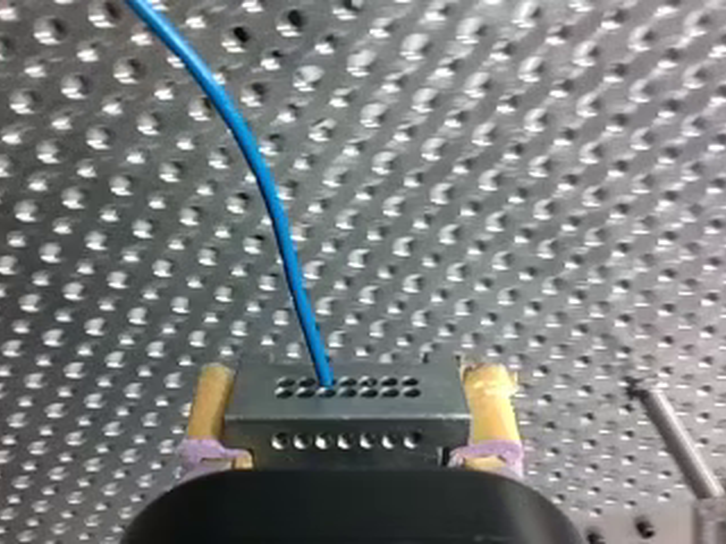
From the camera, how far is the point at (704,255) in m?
0.307 meters.
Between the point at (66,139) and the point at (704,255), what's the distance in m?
0.269 meters.
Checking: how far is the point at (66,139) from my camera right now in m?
0.254 meters.
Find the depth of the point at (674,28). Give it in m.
0.252 meters.
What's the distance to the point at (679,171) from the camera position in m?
0.283 meters.
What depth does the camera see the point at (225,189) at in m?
0.270 meters.
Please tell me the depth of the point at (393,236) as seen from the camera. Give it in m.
0.289 meters.
